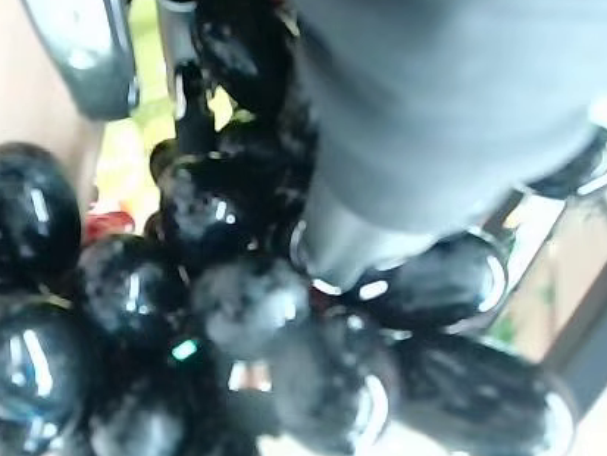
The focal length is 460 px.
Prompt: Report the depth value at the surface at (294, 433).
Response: 8.4 centimeters

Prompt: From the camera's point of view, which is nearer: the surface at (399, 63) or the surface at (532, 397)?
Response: The surface at (399, 63)

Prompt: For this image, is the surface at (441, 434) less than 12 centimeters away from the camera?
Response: Yes

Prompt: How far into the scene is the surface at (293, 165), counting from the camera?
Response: 10.2 centimeters

